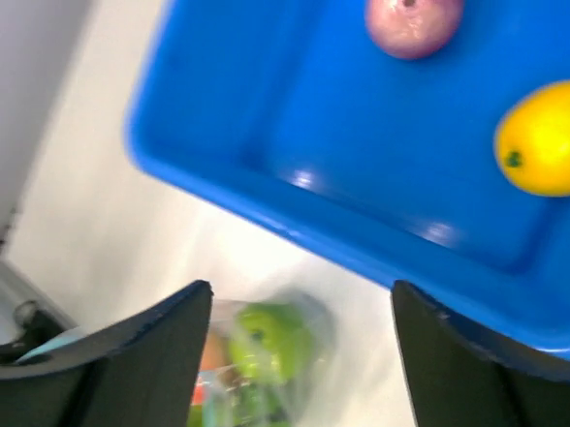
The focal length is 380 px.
If a robot asked for the rightmost of the purple-pink fruit at column 410, row 29 and the lime-green fruit at column 272, row 346 picked the purple-pink fruit at column 410, row 29, did it make a mistake? -> no
Suppose a gust pushed the purple-pink fruit at column 410, row 29 leftward in the camera's view. Would that bring it nearer to the lime-green fruit at column 272, row 346 side to side? -> yes
